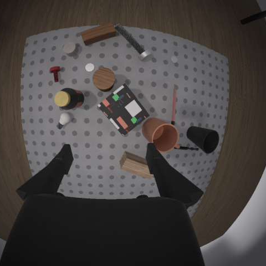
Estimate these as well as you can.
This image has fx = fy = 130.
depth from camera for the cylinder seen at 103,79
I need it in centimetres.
Roughly 23.5 cm
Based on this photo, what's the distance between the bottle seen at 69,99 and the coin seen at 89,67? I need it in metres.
Roughly 0.134 m
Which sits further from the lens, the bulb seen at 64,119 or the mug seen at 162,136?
The mug
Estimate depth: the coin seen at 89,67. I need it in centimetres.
Roughly 28.9 cm
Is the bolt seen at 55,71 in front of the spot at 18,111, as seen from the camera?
Yes
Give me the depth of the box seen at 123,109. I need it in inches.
Roughly 9.7 in
